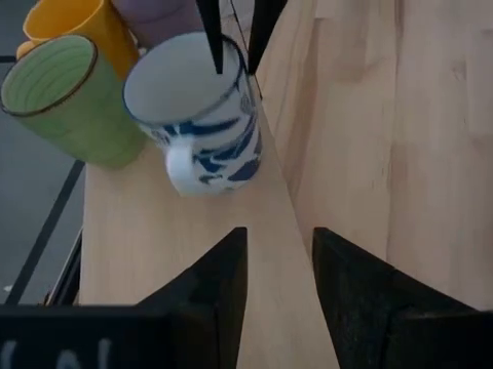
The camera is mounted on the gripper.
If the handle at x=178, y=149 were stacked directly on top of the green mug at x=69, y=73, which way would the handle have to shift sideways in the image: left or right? Left
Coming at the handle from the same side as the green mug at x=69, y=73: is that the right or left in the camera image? Left
